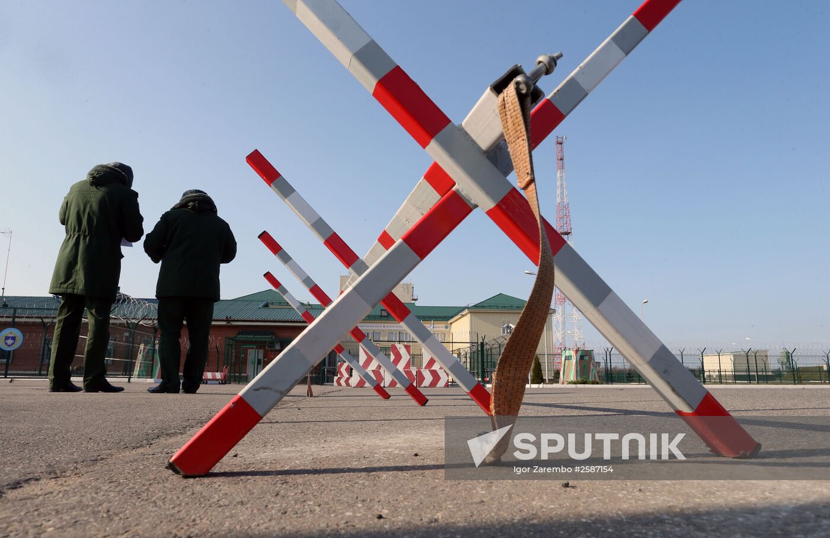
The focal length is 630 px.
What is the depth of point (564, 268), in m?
2.107
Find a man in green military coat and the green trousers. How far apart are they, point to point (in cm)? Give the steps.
Man in green military coat: at (91, 270), depth ≈ 481.2 cm
Green trousers: at (72, 339), depth ≈ 499.4 cm
Difference across the image ≈ 59.4 cm
Depth difference = 499.4 − 481.2 = 18.2 cm
Straight-line distance = √(difference across the image² + depth difference²) = √(59.4² + 18.2²) = 62.1 cm
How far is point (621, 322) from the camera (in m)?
2.080
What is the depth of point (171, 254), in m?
5.374
